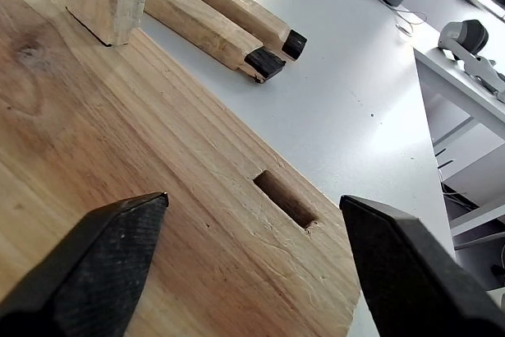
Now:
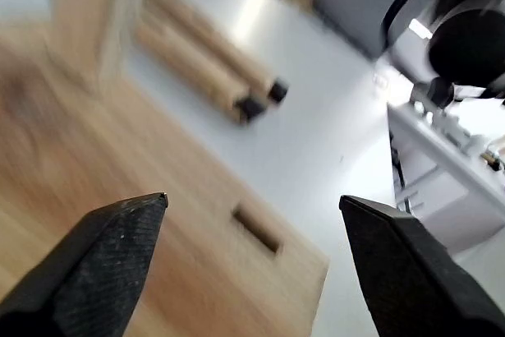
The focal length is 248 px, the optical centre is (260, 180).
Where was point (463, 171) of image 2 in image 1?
[500, 120]
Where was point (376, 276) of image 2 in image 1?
on the gripper
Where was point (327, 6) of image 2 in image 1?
out of view
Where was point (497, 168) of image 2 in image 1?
out of view
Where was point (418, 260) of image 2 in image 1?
on the gripper
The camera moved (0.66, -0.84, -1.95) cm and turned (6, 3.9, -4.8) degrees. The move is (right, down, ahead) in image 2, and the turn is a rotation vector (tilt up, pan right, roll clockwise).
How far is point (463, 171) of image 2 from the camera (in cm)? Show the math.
Same point in image 1: (500, 120)
Lens distortion: small
With the camera's turn undone = (500, 120) rotated by (-6, -3.9, 4.8) degrees = (469, 168)
Disparity in x = 469 - 463 = 6 px, too small to triangulate
Depth by eye ≈ 75.0 cm
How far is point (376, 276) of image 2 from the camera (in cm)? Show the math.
Same point in image 1: it moves with the camera, so can't triangulate
Depth by eye ≈ 7.3 cm
